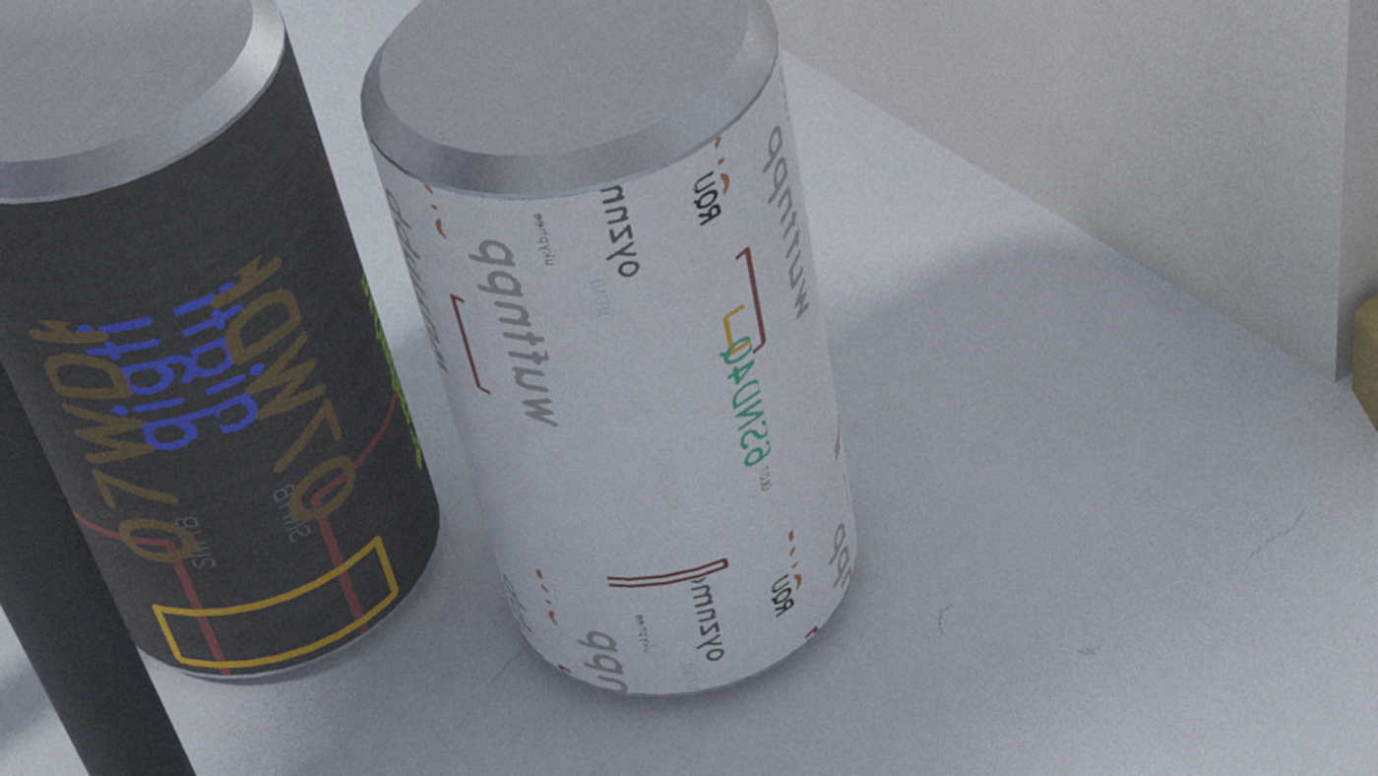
Query: Compute the depth of the can at pixel (624, 324) in camera coordinates. Reply in plain English.
Result: Around 362 mm.
Query: Check whether the distance from the camera to the spot at (135, 604) exceeds 980 mm.
Result: no
Query: what depth is the spot at (212, 226) at
Reply in plain English.
Result: About 377 mm from the camera.
Query: What's the camera depth reading for the spot at (794, 562)? Reply in plain English.
Result: I'd say 411 mm.
Query: What distance is the spot at (14, 506) from the camera at? Reply in plain English.
Result: 343 mm from the camera.
